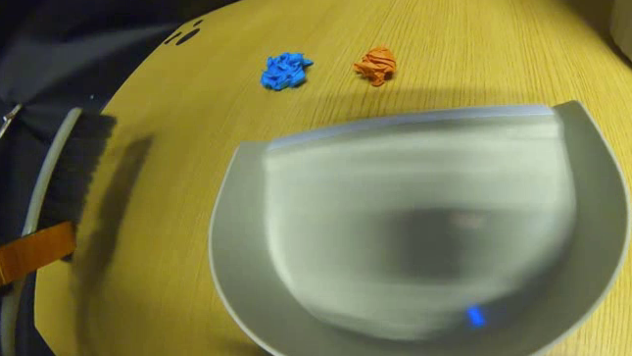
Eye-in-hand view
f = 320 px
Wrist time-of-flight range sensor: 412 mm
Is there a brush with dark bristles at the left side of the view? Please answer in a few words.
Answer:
Yes, there is.
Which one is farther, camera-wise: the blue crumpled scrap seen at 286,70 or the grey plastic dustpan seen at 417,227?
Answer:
blue crumpled scrap
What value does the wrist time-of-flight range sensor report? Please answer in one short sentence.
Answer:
The sensor reports 412 mm.
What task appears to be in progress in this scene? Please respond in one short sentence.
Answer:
Crumpled scraps appear to be being swept from a table with a brush and dustpan.
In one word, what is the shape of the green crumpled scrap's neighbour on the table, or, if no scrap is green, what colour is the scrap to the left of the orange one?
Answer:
Blue
